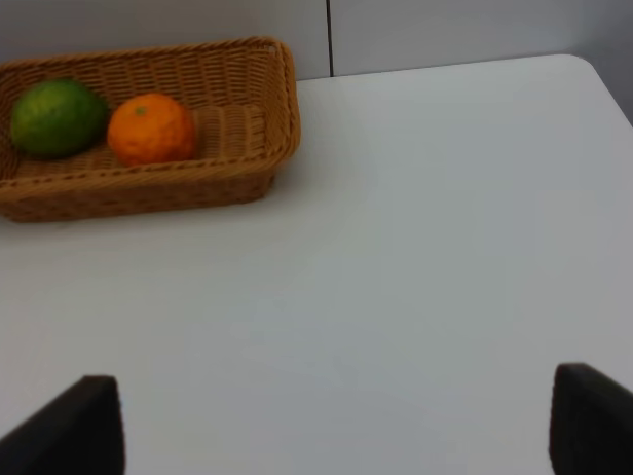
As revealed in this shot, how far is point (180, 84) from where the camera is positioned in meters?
0.601

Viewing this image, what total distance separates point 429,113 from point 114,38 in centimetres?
31.1

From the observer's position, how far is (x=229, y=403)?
40.7 centimetres

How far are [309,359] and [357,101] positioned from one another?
0.299 metres

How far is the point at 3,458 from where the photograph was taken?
8.8 centimetres

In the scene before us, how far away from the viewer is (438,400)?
0.398m

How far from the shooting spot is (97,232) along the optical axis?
1.723 ft

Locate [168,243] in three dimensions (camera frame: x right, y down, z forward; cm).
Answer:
(-12.2, 0.5, 51.1)

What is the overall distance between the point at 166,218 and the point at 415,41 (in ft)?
1.007

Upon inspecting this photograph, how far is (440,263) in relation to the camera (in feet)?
1.555

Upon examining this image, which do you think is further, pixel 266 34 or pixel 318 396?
pixel 266 34

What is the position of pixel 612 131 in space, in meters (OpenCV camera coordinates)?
(0.265, -0.095, 0.561)

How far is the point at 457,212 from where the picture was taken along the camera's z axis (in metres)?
0.509

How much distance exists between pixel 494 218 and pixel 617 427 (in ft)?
1.380

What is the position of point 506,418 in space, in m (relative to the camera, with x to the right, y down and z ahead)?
(0.118, 0.112, 0.386)

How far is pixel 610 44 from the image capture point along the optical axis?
2.124ft

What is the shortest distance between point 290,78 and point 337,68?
0.135 meters

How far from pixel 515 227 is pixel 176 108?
0.293 meters

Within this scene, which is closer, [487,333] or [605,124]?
[487,333]

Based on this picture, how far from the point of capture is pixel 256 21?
59.8 centimetres
